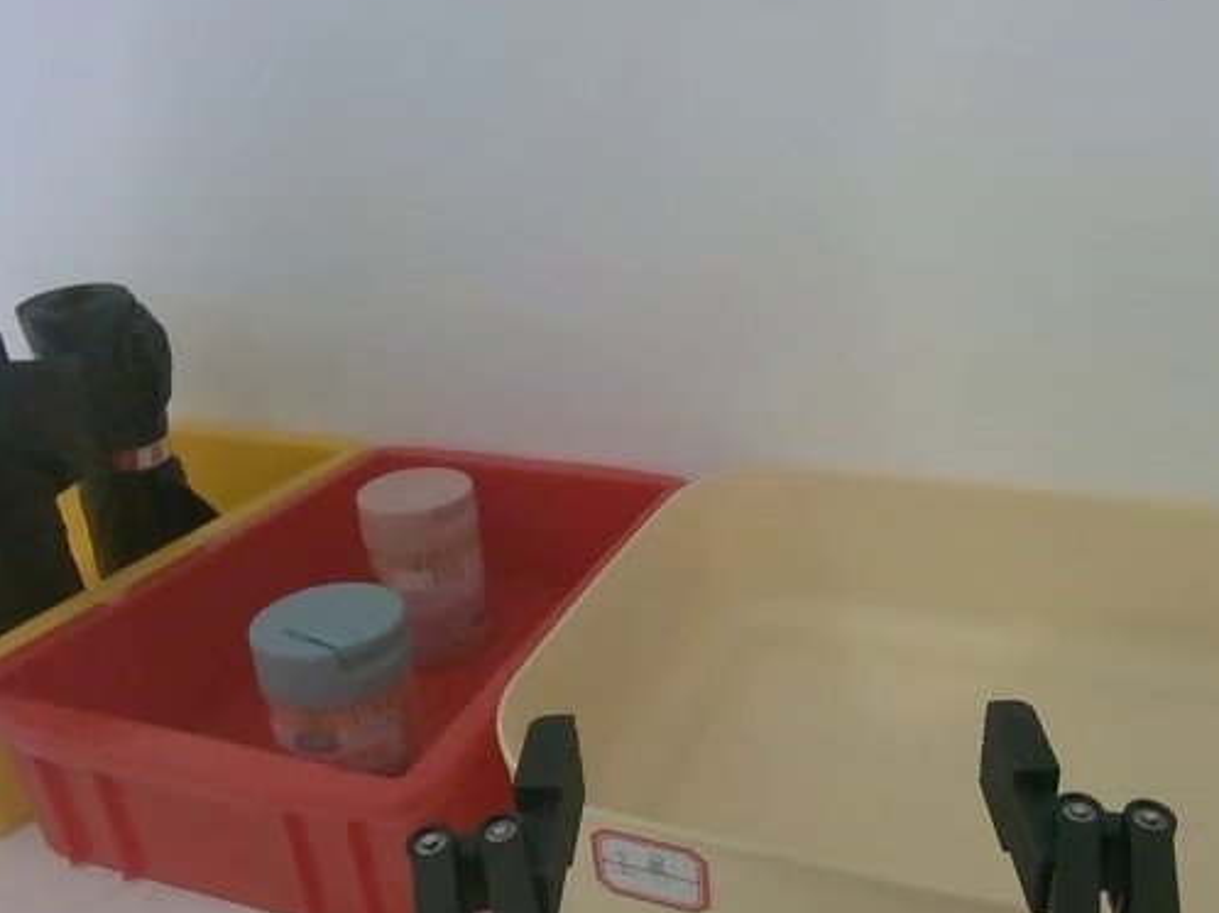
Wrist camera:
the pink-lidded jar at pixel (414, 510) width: 4.4 cm
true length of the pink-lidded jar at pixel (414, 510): 8.8 cm
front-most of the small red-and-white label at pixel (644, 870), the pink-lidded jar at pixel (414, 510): The small red-and-white label
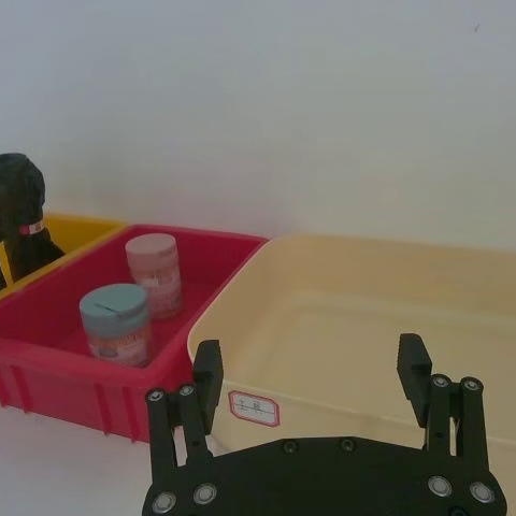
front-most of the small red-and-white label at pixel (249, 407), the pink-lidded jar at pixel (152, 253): The small red-and-white label
